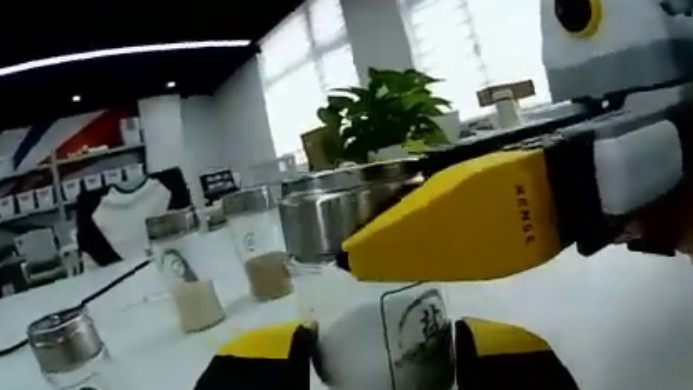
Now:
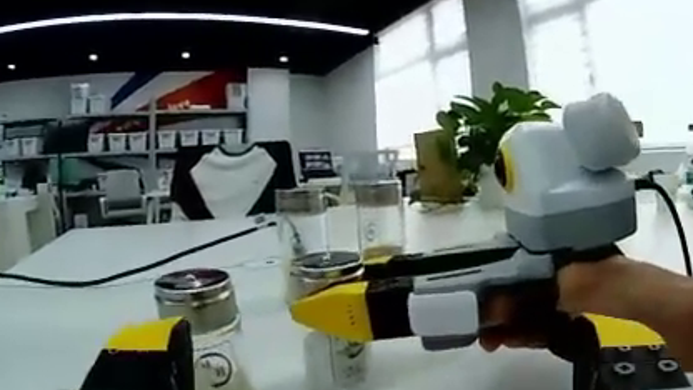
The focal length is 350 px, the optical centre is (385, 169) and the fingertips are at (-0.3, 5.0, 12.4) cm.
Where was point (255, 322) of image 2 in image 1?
[153, 355]
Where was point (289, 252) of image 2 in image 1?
[174, 281]
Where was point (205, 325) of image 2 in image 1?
[76, 359]
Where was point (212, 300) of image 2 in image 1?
[73, 334]
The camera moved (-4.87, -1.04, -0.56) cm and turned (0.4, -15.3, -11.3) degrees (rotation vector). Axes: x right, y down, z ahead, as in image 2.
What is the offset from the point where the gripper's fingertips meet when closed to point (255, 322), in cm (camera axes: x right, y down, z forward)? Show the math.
Same point in image 1: (153, 355)
Lens distortion: too large to triangulate
Depth: about 29.4 cm
Right of the camera: about -12.4 cm
Down from the camera: about 14.6 cm
Offset = (right, down, depth) - fingertips = (-12.4, 14.6, 29.4) - (-0.3, 5.0, 12.4) = (-12.1, 9.6, 17.0) cm
Between the fingers? no
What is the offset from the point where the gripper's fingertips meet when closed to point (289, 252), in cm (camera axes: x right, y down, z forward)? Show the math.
Same point in image 1: (174, 281)
Lens distortion: too large to triangulate
Depth: about 33.5 cm
Right of the camera: about -9.7 cm
Down from the camera: about 8.4 cm
Offset = (right, down, depth) - fingertips = (-9.7, 8.4, 33.5) - (-0.3, 5.0, 12.4) = (-9.4, 3.4, 21.1) cm
Between the fingers? no
